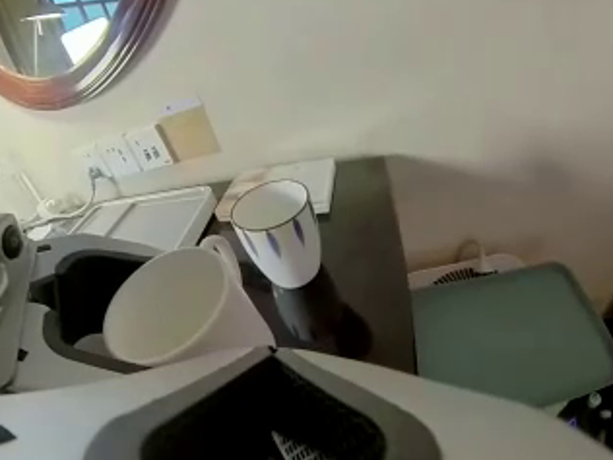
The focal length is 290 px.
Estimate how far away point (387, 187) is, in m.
0.386
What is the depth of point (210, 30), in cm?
41.0
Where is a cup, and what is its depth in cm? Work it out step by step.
Location: (282, 200)
Endpoints: (262, 186), (294, 288)
Size in the image = √((294 - 262)² + (288 - 186)²) = 107 px
Actual size ≈ 10.8 cm
Depth = focal length × actual size / size in the image = 290 × 10.8 / 107 = 29.3 cm
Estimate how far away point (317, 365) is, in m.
0.092
